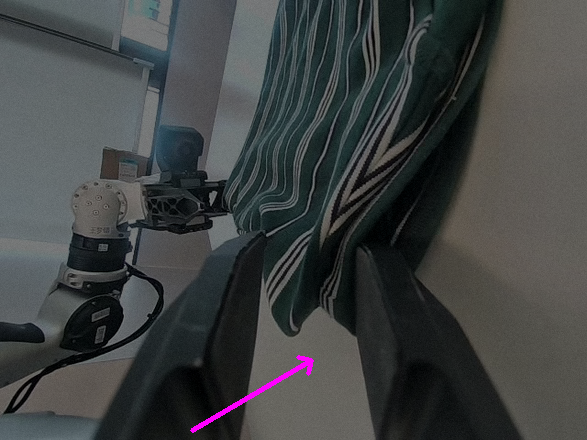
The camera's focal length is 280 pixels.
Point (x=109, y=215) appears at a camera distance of 31.3 centimeters.
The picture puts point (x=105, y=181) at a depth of 31.5 centimeters.
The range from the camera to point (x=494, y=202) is 7.5 centimeters.
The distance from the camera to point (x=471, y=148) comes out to 7.8 centimeters.
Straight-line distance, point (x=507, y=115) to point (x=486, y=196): 2.2 centimeters.
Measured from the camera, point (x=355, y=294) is 8.8 centimeters away.
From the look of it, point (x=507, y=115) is 7.3 centimeters from the camera.
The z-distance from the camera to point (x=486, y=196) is 7.6 centimeters.
